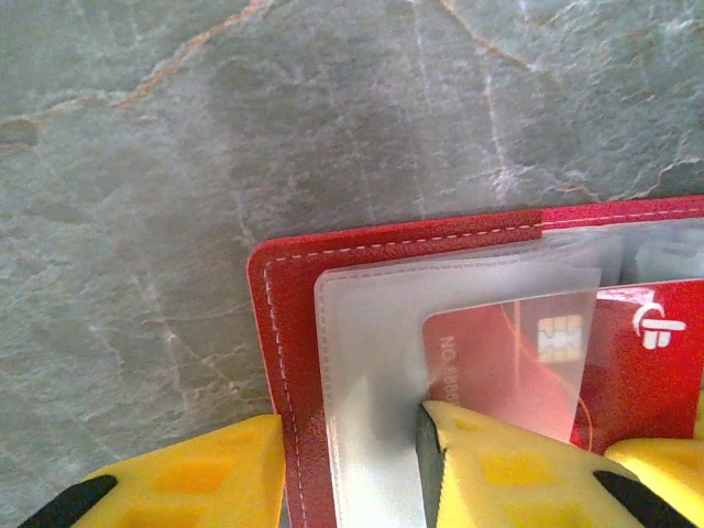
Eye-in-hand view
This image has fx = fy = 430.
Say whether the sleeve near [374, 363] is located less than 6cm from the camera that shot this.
No.
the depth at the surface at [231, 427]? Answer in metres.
Depth: 0.082m.
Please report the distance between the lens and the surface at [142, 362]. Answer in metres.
It's roughly 0.089m from the lens.
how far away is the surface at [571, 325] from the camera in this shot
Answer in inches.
3.4in, roughly.
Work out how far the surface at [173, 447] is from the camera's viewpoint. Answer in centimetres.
That's 7.4cm.
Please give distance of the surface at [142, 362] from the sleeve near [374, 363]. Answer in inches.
approx 1.9in
